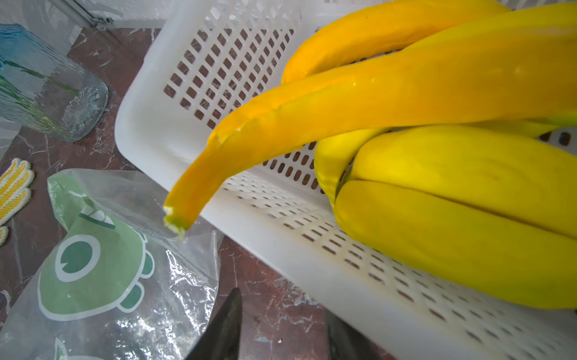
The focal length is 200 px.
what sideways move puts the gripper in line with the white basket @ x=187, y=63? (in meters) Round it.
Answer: Should be 0.08 m left.
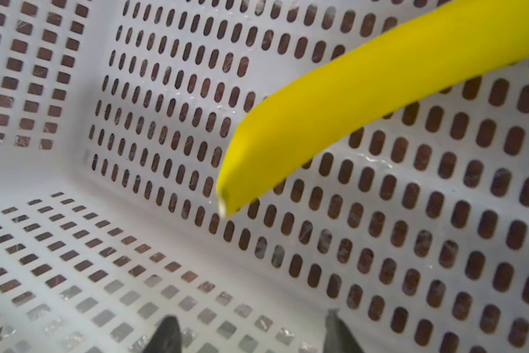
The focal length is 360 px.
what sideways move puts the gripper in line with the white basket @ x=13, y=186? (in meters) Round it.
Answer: Should be 0.14 m left.
